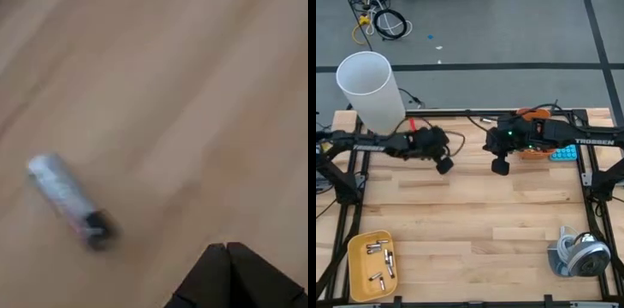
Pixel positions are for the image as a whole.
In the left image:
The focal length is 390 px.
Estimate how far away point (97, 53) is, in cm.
19.8
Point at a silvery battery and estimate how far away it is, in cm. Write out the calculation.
Position in the image: (68, 199)
Endpoints: (57, 209), (83, 190)
Apparent size = sqrt((83 - 57)^2 + (209 - 190)^2) = 32 px
Physical size: about 1.5 cm
Distance from the camera = focal length * physical size / apparent size = 390 * 1.5 / 32 = 18.3 cm
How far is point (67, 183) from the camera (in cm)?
18.1
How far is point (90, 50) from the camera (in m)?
0.199
